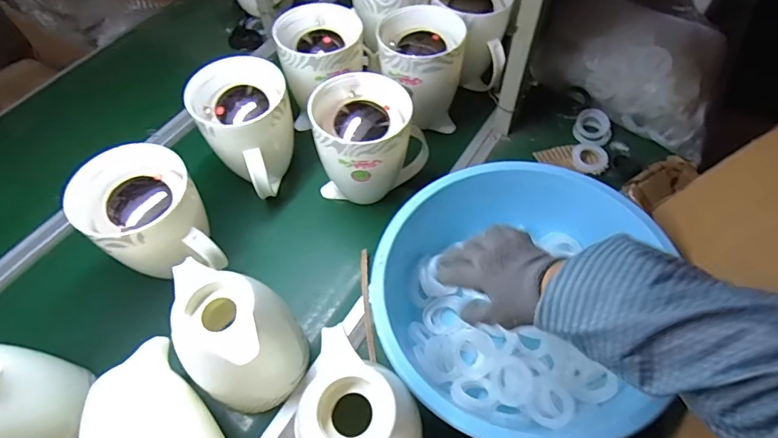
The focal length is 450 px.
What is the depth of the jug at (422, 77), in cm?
84.2
